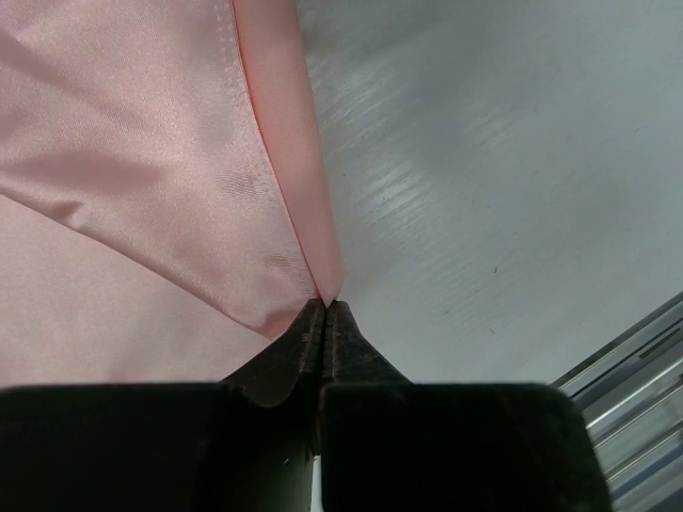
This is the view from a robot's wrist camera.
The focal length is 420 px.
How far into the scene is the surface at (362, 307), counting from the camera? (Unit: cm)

About 18.9 cm.

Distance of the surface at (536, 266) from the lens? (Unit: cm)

I'd say 20.0 cm.

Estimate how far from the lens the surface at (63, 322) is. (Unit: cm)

Roughly 16.7 cm from the viewpoint.

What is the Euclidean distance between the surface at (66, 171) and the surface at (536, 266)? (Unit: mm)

Around 203 mm, point to point.

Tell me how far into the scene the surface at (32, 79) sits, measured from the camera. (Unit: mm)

Its depth is about 140 mm.

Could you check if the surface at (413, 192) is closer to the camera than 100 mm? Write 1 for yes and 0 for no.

0

